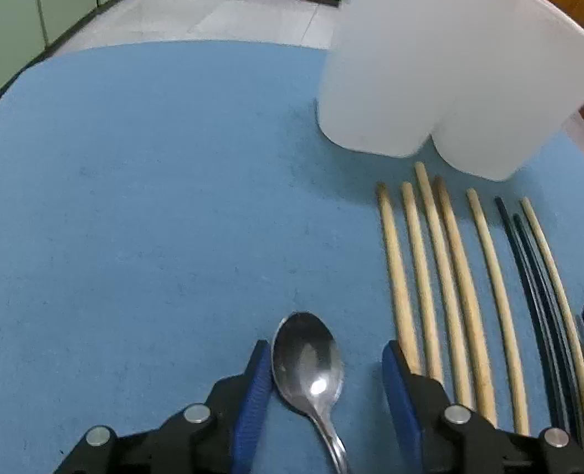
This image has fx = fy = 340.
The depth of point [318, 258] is 13.0 cm.
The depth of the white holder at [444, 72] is 13.6 cm.
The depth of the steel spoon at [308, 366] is 10.2 cm.
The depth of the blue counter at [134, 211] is 13.0 cm.
